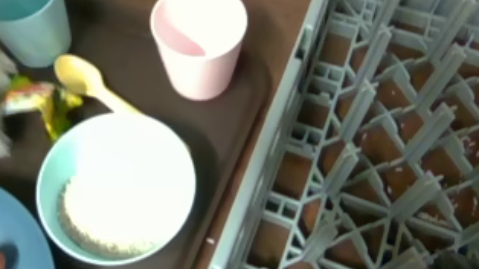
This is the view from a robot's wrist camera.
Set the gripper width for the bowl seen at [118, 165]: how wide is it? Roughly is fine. 0.12 m
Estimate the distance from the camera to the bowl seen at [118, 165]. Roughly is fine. 0.42 m
